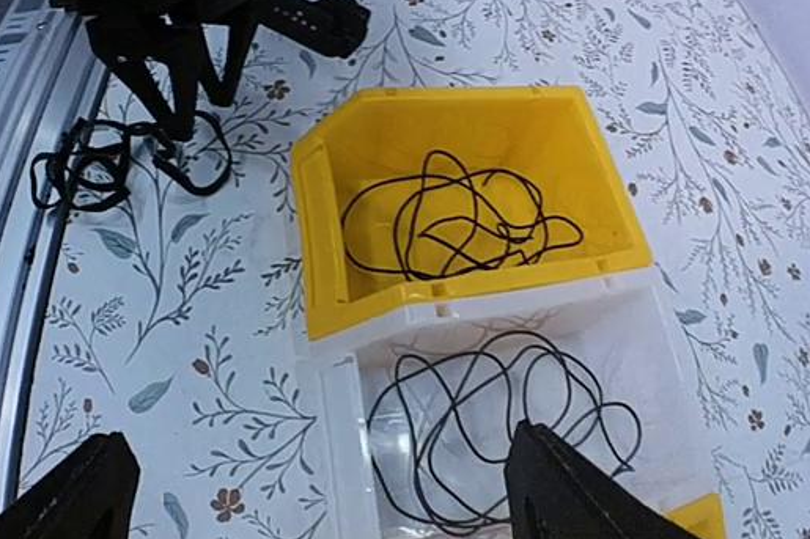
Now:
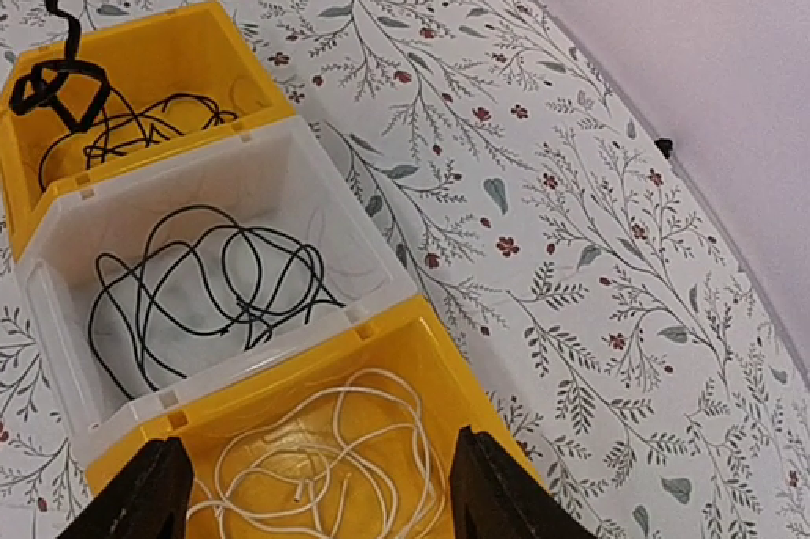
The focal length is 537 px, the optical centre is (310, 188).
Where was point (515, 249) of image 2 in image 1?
[761, 424]
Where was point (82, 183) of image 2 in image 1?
[438, 294]
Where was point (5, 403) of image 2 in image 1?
[249, 474]
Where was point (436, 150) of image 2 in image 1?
[723, 299]
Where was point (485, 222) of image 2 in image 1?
[745, 390]
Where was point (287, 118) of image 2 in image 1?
[646, 268]
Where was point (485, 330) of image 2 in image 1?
hidden
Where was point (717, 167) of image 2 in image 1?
out of view
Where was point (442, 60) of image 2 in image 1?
[740, 194]
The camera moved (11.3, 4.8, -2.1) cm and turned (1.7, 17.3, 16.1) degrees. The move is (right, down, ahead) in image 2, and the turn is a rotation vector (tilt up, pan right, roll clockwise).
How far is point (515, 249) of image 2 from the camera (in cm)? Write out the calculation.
Match in image 1: (761, 424)
Lens distortion: too large to triangulate
Estimated depth ≈ 36.0 cm
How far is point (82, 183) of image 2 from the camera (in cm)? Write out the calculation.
Match in image 1: (438, 294)
Lens distortion: too large to triangulate
Estimated depth ≈ 25.5 cm
